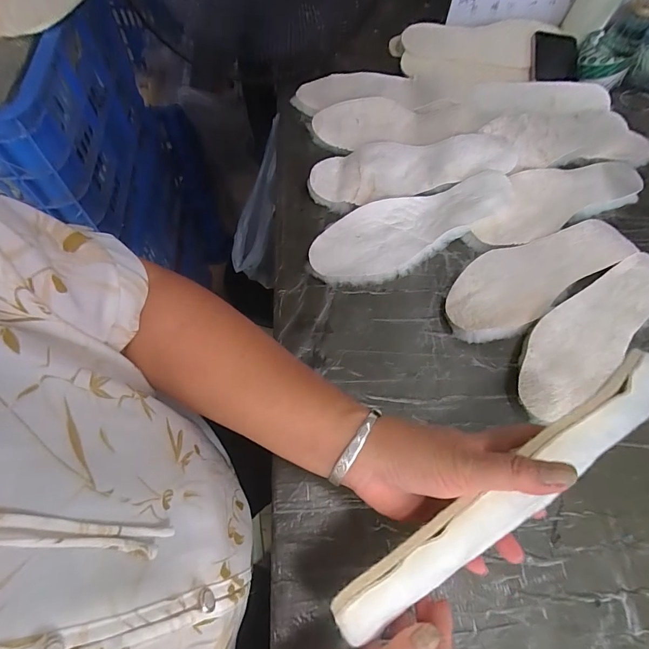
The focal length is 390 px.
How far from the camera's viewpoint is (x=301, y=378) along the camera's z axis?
0.925 ft

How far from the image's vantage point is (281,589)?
0.335 meters

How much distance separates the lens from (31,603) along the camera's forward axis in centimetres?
16.9

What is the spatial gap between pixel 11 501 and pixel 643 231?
710 millimetres

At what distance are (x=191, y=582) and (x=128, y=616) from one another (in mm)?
43

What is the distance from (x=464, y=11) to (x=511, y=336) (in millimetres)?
590

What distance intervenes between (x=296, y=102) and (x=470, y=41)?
12.64 inches

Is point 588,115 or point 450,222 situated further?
point 588,115

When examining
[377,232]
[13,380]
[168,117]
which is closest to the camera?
[13,380]

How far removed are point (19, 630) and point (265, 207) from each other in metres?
0.596

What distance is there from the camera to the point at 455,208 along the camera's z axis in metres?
0.511

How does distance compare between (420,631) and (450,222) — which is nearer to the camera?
(420,631)

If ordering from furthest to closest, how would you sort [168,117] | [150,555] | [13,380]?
[168,117] > [150,555] > [13,380]

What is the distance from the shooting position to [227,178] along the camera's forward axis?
1049 mm

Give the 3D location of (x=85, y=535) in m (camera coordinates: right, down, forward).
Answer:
(-0.114, 0.101, 0.188)

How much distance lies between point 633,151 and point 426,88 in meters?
0.320

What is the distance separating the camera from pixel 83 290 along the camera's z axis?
0.240 meters

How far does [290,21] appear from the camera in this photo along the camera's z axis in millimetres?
585

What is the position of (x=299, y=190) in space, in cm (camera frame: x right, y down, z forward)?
(-3.3, -18.0, 53.1)

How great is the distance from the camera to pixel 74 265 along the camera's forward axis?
0.238 meters

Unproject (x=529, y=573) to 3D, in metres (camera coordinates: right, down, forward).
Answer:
(0.183, 0.222, 0.352)

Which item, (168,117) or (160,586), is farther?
(168,117)

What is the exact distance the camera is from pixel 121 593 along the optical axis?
0.650ft
